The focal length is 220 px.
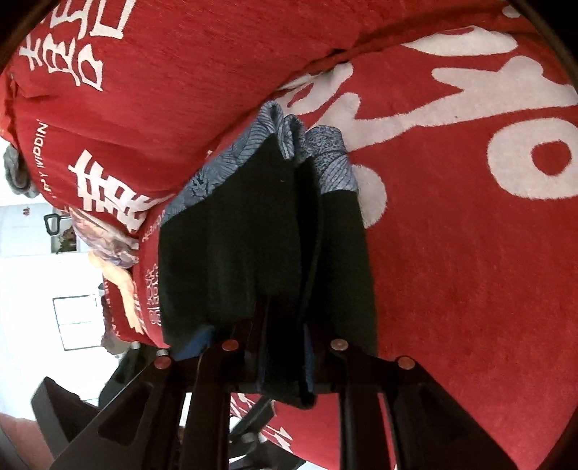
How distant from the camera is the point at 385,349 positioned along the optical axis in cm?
13.4

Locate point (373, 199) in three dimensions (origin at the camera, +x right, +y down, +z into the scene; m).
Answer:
(0.065, -0.034, 0.149)

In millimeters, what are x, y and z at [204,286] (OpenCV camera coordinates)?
(-77, 39, 204)

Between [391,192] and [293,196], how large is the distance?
70 mm

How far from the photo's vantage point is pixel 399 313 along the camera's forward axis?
0.130 m

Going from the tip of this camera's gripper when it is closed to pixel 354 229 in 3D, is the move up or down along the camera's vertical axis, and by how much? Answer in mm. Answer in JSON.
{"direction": "up", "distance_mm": 47}

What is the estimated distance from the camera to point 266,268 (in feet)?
0.456

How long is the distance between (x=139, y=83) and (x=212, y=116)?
0.117 meters

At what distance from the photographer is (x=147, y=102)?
19.9cm

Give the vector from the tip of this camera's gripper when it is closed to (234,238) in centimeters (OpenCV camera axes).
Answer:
(-3.8, -4.2, 3.4)

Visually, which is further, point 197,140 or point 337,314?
point 197,140

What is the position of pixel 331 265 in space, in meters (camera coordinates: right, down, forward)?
(0.027, 0.011, 0.126)

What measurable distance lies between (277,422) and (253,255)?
0.222 m

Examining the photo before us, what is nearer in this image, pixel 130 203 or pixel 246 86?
pixel 246 86

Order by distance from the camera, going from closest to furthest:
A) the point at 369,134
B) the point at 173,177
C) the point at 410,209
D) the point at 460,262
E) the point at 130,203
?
1. the point at 460,262
2. the point at 410,209
3. the point at 369,134
4. the point at 173,177
5. the point at 130,203

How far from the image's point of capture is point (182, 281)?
22.3 cm

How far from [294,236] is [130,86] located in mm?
284

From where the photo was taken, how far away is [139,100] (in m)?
0.196

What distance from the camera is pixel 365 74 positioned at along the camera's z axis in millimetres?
145

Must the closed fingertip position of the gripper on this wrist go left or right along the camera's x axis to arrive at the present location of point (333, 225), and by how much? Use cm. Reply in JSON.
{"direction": "right", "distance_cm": 2.8}

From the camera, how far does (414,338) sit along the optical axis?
0.120 metres

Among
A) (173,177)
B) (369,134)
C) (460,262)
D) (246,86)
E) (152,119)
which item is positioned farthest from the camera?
(173,177)

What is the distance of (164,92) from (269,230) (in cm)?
22.3

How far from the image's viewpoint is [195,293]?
21.0 cm

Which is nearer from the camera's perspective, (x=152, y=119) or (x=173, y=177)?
(x=152, y=119)

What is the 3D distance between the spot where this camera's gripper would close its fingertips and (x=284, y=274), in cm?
2.0

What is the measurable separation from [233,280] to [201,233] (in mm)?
81
